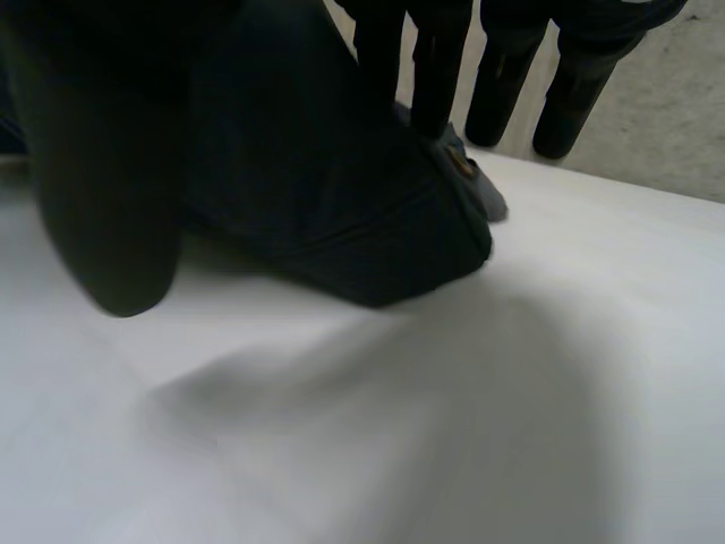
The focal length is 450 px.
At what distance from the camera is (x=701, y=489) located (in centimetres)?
11.3

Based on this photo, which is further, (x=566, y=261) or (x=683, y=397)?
(x=566, y=261)

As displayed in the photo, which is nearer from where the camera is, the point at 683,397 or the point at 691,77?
the point at 683,397

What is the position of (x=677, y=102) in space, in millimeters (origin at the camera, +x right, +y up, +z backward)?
(334, 174, -463)

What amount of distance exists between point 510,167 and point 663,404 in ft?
1.321

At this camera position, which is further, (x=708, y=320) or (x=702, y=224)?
(x=702, y=224)

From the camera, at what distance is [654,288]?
8.71 inches

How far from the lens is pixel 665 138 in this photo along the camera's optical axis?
0.478 meters

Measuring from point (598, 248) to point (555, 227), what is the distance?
1.49 inches

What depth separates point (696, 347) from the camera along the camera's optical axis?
0.174 m

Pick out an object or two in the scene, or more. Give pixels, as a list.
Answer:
- garment (340, 215)

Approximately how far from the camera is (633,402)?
0.141 m

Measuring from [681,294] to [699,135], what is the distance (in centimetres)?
34.4

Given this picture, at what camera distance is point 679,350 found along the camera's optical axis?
6.71 inches

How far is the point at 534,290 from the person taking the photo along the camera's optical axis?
206 millimetres

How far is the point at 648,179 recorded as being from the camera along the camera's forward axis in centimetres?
49.7

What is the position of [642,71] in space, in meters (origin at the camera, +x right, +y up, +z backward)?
(0.305, 0.211, -0.474)

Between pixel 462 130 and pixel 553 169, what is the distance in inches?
5.62
